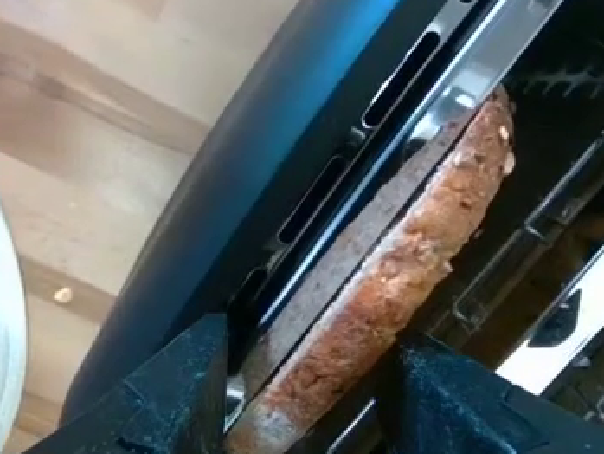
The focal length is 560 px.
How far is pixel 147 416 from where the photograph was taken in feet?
0.212

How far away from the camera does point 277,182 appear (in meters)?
0.109

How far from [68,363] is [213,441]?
0.239m

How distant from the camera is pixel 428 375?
0.263ft

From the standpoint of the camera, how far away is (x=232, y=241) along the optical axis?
0.361 ft

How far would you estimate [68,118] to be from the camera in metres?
0.264

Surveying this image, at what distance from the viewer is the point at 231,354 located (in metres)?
0.110

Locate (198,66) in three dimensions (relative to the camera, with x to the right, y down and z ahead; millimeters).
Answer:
(-49, -74, 262)

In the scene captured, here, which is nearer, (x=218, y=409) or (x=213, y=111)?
(x=218, y=409)

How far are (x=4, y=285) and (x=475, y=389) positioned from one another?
0.886 ft

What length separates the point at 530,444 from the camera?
0.201 feet

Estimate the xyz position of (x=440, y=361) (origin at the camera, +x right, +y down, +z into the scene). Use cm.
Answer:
(2.0, 2.0, 8.4)

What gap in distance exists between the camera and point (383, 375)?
98mm

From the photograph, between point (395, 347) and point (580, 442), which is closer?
point (580, 442)

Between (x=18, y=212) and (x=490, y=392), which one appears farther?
(x=18, y=212)

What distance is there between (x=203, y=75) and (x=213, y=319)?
0.187m

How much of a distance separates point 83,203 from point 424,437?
0.234 meters

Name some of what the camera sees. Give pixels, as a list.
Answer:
- toast slice (390, 293)
- toaster (539, 200)
